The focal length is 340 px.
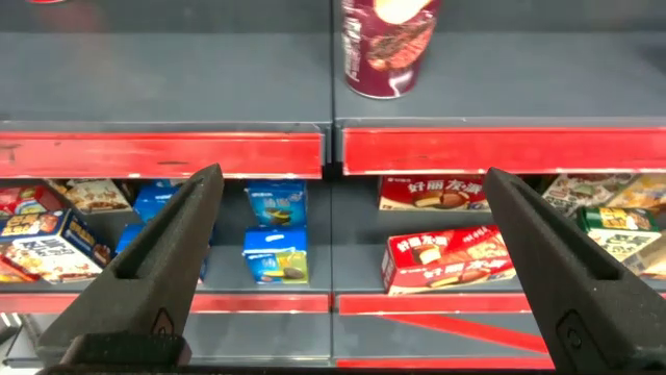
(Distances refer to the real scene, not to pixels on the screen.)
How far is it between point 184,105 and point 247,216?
38.0 cm

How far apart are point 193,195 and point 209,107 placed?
24.4cm

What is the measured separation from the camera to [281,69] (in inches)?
14.15

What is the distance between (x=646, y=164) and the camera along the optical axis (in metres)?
0.318

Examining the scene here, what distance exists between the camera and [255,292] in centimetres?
59.8

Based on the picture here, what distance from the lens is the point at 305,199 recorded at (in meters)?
0.610

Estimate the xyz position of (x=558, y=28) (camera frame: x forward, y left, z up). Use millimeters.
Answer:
(414, -287, 194)

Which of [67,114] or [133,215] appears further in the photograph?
[133,215]

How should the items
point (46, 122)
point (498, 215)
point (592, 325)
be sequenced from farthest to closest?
1. point (46, 122)
2. point (498, 215)
3. point (592, 325)

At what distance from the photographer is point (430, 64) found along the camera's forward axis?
0.381 metres

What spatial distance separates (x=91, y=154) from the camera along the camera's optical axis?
1.013 feet

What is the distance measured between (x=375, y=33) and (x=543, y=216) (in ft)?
0.812

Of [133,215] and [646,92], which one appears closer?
[646,92]

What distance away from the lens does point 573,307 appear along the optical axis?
0.075 m

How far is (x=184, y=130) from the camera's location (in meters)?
0.311

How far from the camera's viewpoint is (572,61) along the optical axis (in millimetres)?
378

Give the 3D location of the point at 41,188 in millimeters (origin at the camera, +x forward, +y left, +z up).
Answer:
(607, 521, -7)

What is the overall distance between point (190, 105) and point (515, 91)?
331mm

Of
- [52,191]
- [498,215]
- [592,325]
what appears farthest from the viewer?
[52,191]

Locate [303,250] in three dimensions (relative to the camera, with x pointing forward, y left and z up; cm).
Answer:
(53.2, 4.0, -10.4)

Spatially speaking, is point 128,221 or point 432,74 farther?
point 128,221

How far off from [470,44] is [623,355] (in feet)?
1.347

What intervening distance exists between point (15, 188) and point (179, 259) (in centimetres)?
73.2
